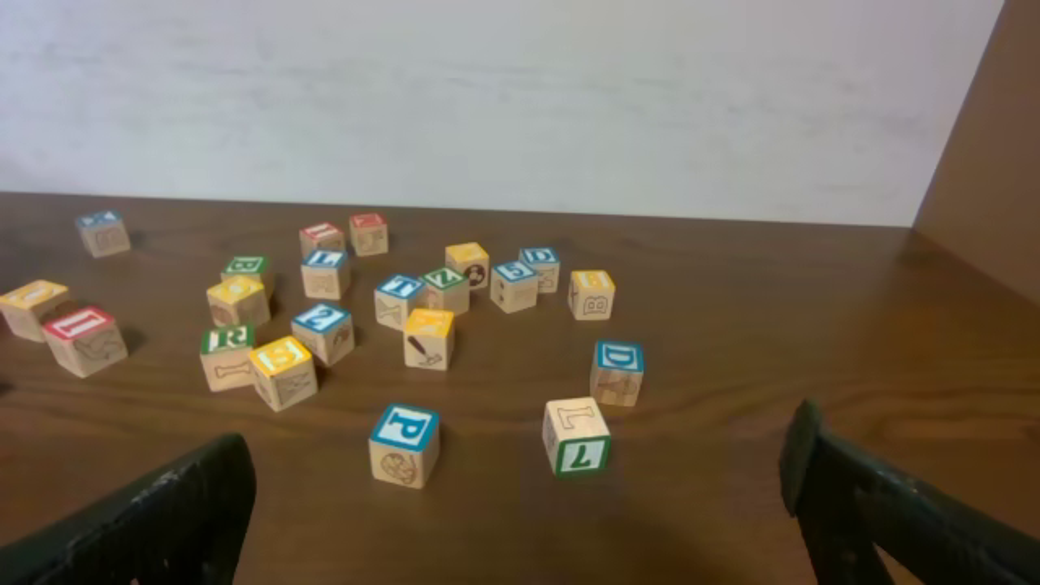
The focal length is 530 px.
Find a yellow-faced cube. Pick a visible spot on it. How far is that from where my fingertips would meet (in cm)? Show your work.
Where the fingertips would meet: pixel (513, 484), depth ≈ 9.5 cm
Yellow-faced cube: pixel (428, 330), depth ≈ 35.8 cm
Forward = object depth - fingertip depth = 35.8 - 9.5 = 26.3 cm
Right of the fingertips ≈ -5.8 cm
Down from the fingertips ≈ -0.7 cm
Distance = sqrt(forward^2 + right^2 + down^2) = sqrt(26.3^2 + (-5.8)^2 + (-0.7)^2) = 26.9 cm
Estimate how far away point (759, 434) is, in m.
0.337
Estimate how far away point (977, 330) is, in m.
0.463
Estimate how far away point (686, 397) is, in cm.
36.4
